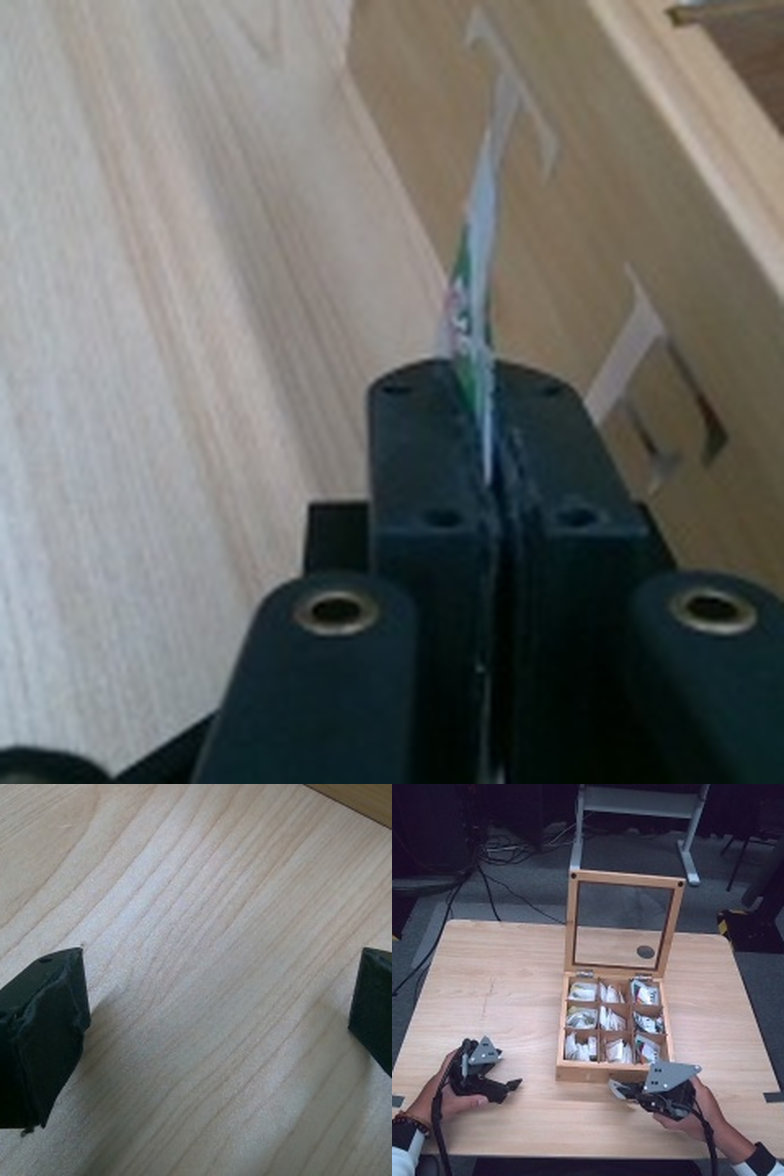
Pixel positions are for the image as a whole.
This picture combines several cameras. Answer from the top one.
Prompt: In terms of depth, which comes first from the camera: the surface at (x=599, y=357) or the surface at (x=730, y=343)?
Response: surface at (x=730, y=343)

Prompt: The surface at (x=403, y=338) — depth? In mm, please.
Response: 186

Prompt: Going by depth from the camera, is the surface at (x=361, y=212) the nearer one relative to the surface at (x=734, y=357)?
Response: No

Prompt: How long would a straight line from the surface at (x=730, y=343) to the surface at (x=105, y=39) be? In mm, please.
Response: 158

